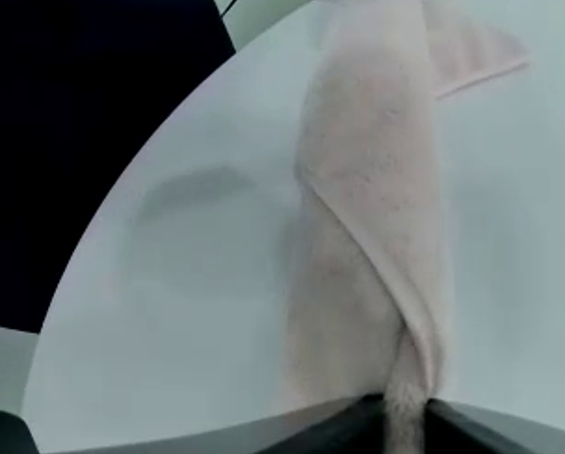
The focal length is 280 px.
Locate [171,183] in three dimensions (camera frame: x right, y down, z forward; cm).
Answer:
(-6.8, -2.7, 18.4)

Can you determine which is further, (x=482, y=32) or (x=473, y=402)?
(x=482, y=32)

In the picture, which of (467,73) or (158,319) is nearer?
(158,319)

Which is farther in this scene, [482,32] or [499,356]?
[482,32]

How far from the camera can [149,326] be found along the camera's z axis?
146 millimetres

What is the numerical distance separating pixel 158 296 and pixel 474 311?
16.5 cm

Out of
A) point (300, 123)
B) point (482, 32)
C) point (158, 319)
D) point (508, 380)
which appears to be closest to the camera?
point (508, 380)

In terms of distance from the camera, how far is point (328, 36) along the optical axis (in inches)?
8.87

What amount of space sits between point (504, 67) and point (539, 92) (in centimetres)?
4.2

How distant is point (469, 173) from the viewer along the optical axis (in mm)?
149

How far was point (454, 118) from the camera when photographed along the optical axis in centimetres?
17.2

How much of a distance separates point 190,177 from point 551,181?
24.2 centimetres

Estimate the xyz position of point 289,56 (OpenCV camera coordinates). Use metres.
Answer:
(-0.003, -0.139, 0.226)

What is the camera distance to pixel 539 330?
3.86 inches

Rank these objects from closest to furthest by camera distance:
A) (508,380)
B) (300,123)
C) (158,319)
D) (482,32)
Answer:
(508,380) → (158,319) → (300,123) → (482,32)

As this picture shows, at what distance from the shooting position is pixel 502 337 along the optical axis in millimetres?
103

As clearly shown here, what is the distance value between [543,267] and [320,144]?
0.15 m

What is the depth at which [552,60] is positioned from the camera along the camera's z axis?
0.20 meters

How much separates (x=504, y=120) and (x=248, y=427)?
26.5cm

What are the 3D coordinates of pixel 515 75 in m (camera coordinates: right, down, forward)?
(0.202, -0.158, 0.190)

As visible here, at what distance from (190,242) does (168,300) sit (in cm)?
3.2

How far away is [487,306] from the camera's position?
0.367 ft

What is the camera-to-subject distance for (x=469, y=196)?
0.14 metres
